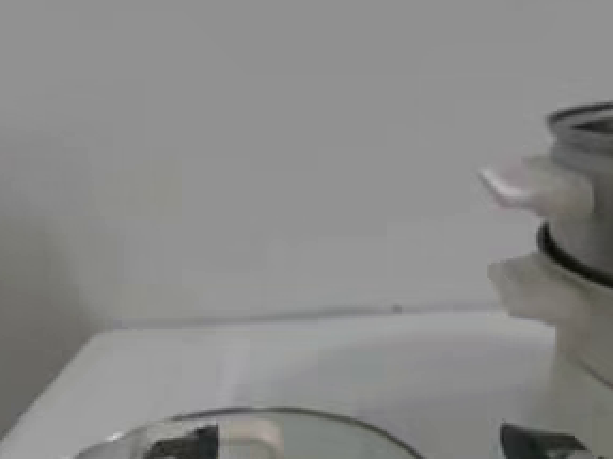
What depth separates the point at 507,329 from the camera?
662 millimetres

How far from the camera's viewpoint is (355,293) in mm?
730

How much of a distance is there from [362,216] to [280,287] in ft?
0.37

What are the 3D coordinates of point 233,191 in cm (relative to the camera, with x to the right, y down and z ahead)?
(-7.2, -3.8, 70.9)

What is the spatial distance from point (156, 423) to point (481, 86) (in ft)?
1.39

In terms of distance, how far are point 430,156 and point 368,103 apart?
0.263ft

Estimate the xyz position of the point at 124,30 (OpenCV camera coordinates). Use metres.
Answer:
(-0.170, -0.185, 0.675)

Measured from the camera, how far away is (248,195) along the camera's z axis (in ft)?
2.33

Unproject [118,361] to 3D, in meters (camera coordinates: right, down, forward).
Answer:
(-0.178, 0.126, 0.665)

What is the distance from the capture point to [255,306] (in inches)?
29.11

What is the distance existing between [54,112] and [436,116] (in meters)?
0.37

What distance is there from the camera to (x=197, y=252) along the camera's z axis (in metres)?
0.73

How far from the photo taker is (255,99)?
2.251ft

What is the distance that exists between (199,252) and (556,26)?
1.343ft

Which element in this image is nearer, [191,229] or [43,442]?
[43,442]

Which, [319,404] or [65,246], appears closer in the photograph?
[319,404]

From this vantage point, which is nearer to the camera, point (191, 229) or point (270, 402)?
point (270, 402)

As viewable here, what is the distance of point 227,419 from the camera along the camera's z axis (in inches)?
20.90

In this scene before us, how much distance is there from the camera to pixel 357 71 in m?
0.68

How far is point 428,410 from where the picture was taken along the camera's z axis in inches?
20.60

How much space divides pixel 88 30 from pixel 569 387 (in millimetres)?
533
